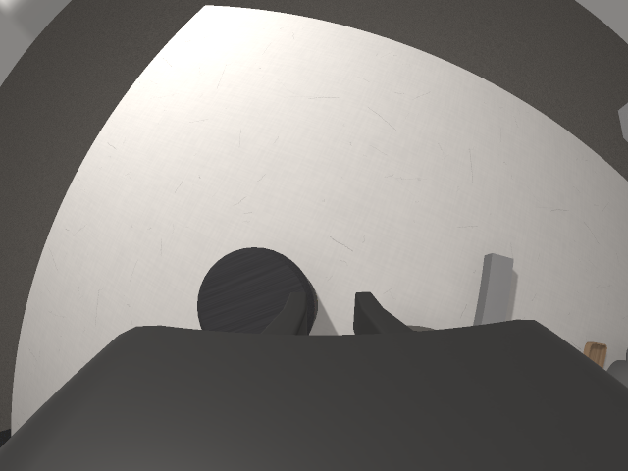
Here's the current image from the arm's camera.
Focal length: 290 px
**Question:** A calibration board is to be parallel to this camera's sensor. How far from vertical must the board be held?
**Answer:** 77 deg

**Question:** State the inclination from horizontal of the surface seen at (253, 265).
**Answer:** 0 deg

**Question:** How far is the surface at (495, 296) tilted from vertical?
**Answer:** 90 deg

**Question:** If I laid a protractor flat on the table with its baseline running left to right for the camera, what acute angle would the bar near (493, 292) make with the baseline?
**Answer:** 76 deg

